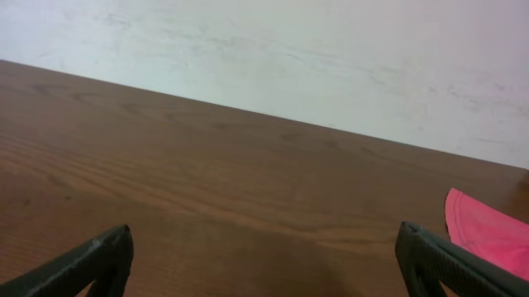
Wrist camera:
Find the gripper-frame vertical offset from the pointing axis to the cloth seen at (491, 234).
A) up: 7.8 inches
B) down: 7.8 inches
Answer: B
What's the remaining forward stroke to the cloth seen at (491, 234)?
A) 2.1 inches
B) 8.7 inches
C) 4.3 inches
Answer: B
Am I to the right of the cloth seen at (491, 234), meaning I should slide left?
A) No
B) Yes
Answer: A
